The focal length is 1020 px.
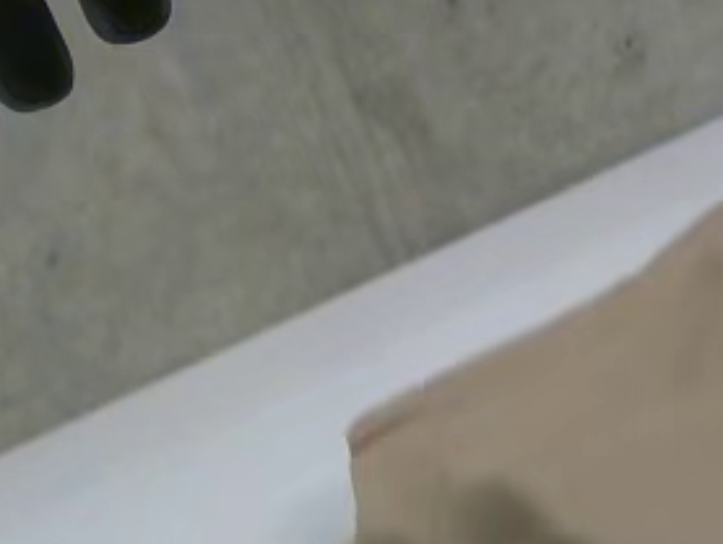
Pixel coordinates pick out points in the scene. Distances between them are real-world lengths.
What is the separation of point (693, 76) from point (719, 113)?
3.4 cm

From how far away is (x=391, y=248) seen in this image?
708 millimetres

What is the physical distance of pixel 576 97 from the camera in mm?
725

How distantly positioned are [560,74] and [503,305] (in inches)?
8.95

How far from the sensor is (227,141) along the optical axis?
26.56 inches

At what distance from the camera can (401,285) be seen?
674 mm

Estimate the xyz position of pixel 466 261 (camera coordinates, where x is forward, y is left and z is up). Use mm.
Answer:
(669, -70, 6)

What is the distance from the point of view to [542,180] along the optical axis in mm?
727

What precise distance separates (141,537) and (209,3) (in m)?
0.351

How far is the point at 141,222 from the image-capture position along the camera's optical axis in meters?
0.669

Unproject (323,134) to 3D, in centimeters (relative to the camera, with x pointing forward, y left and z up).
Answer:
(68.8, 2.4, 9.1)

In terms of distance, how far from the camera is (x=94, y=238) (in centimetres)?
66.4

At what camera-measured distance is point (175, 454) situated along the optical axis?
53.9cm

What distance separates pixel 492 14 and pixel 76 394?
37.6 cm

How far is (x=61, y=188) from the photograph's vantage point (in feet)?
2.150

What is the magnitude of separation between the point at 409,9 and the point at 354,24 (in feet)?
0.128

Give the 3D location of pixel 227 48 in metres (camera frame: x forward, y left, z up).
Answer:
(0.667, 0.084, 0.142)

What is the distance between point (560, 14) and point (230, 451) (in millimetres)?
394
